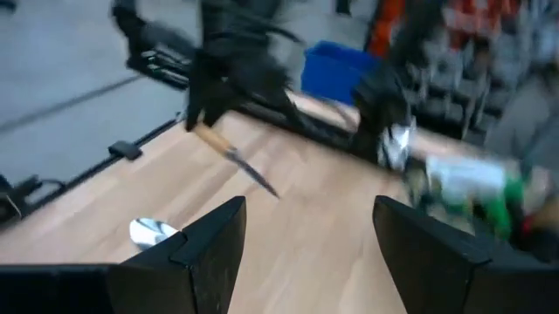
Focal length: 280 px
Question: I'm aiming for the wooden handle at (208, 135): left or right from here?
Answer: Should be left.

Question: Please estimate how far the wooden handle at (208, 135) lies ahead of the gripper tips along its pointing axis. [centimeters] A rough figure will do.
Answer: About 24 cm, forward only.

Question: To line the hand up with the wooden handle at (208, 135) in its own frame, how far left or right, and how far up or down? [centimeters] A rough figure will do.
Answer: Go 10 cm left and 4 cm down.

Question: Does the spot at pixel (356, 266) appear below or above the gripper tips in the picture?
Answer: The spot at pixel (356, 266) appears below the gripper tips in the picture.

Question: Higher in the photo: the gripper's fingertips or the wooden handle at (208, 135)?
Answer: The wooden handle at (208, 135) is higher in the photo.

